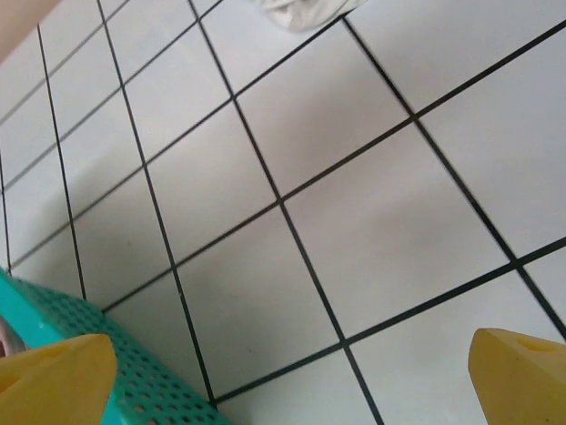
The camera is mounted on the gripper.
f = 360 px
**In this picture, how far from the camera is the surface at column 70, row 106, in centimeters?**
approximately 38.7 cm

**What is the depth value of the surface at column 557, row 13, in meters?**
approximately 0.197 m

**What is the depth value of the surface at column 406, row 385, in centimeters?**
approximately 18.7 cm

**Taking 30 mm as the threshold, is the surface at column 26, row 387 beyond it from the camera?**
yes

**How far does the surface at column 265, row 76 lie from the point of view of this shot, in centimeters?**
approximately 27.7 cm

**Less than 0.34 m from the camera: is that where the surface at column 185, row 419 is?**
yes

